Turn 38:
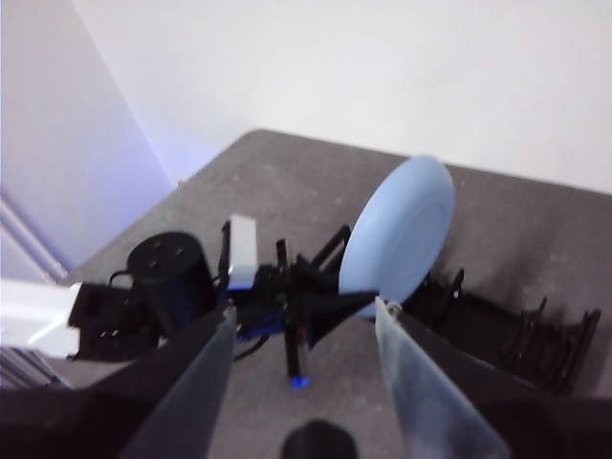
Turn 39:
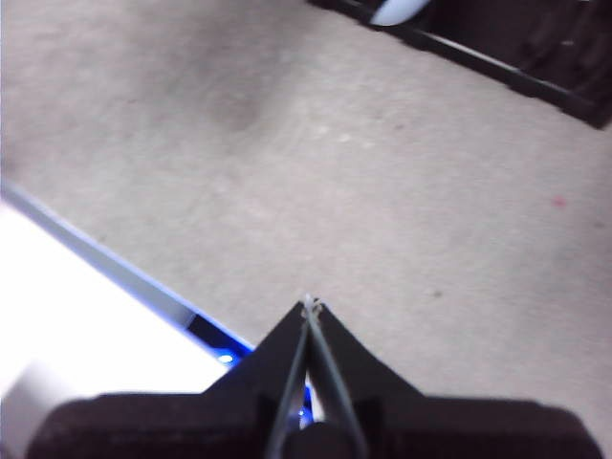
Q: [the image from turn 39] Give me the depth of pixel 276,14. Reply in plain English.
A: The camera is separated from pixel 276,14 by 481 mm.
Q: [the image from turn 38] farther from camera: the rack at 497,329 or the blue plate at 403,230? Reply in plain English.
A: When the rack at 497,329 and the blue plate at 403,230 are compared by camera distance, the farther is the rack.
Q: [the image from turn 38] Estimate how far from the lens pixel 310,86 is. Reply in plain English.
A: Pixel 310,86 appears at a camera distance of 1054 mm.
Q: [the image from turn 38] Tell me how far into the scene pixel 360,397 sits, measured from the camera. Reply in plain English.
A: Relative to the camera, pixel 360,397 sits at a depth of 619 mm.
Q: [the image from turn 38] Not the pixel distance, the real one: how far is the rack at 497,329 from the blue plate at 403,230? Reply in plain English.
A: The direct distance between the rack at 497,329 and the blue plate at 403,230 works out to 318 mm.
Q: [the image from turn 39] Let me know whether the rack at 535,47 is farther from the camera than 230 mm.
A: yep
